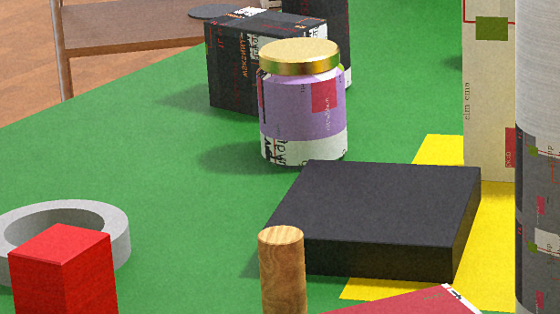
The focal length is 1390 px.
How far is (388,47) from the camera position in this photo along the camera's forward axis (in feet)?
4.996

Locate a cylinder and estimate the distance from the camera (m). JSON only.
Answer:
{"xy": [282, 274], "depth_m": 0.898}

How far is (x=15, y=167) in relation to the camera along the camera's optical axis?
4.073 ft

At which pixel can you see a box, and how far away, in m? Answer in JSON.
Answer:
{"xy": [382, 218], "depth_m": 1.017}

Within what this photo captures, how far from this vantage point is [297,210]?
104.0 cm

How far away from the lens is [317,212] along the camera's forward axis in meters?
1.035

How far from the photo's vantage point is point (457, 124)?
128.2 cm

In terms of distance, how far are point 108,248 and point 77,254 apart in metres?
0.034

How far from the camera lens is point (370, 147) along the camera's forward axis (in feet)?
4.062

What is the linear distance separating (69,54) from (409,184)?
3.903 ft

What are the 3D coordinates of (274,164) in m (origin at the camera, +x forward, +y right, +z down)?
(1.205, -0.004, 0.006)

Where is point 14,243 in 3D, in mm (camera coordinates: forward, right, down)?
(1069, -205, 67)

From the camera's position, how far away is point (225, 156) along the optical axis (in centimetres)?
123.9

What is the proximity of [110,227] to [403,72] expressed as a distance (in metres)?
0.488

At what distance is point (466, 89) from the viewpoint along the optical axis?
112.6 centimetres

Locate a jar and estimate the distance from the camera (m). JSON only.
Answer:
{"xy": [301, 102], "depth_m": 1.169}

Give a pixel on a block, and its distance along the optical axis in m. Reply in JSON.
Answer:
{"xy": [64, 288], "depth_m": 0.894}
